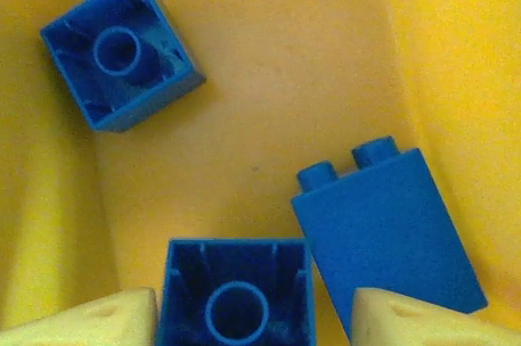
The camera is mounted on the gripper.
how far away is the upturned blue brick from the camera in this shot
[A] 10 inches
[B] 16 inches
[C] 6 inches
[D] 4 inches
[D]

